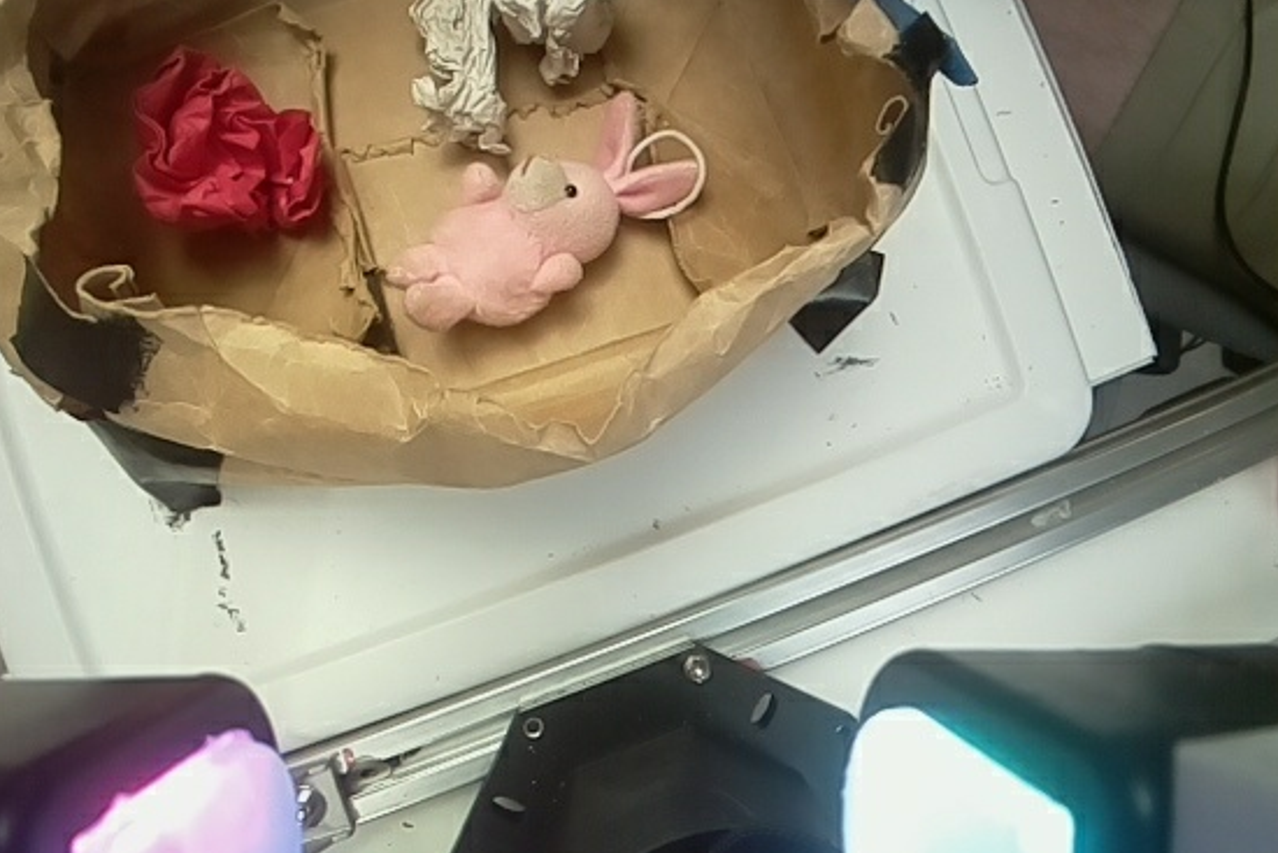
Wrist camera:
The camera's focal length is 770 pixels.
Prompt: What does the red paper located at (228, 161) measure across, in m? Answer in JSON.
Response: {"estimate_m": 0.054}

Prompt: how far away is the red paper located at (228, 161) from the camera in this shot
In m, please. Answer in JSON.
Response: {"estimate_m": 0.241}

